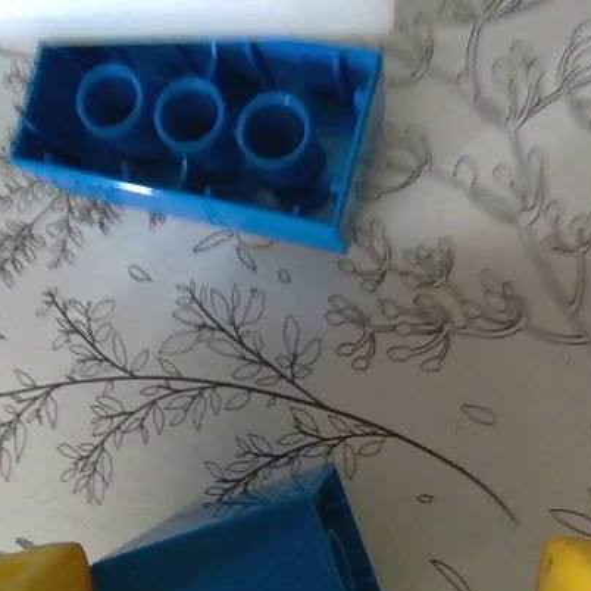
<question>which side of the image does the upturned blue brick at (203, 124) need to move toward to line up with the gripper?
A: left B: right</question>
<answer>B</answer>
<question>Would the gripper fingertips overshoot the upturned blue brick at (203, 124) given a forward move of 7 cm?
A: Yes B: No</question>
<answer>A</answer>
